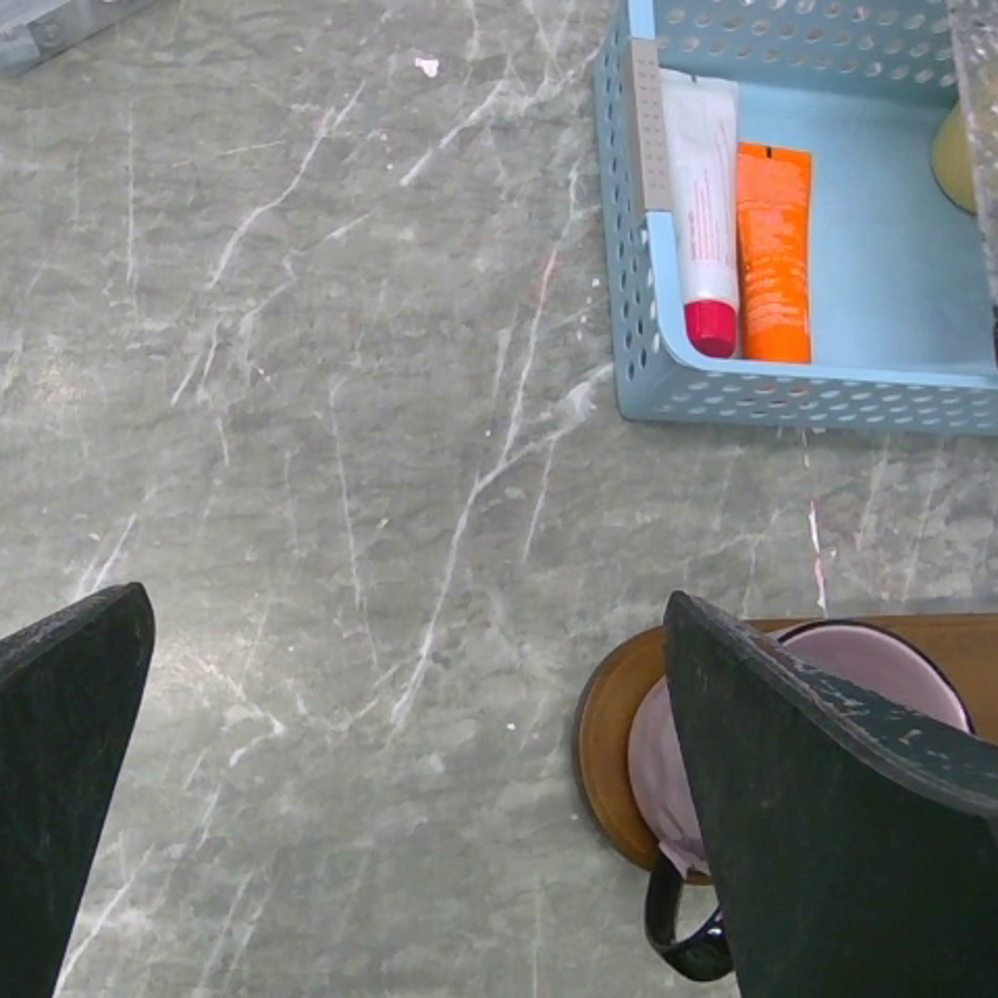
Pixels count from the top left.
Prompt: how much left or right till im lined up with the light-blue basket seen at <836, 63>
a: 8 in to the left
b: 8 in to the right
Response: b

Prompt: What is the remaining forward travel for the fingers to reach the orange toothpaste seen at <770, 167>?
a: 3 in
b: 13 in
c: 6 in
Response: b

Prompt: How far must I translate sideways so my jaws align with the red cap seen at <710, 312>?
a: 5 in to the right
b: 5 in to the left
Response: a

Prompt: Sideways move to line up with the orange toothpaste seen at <770, 167>, please.
a: 7 in to the left
b: 7 in to the right
Response: b

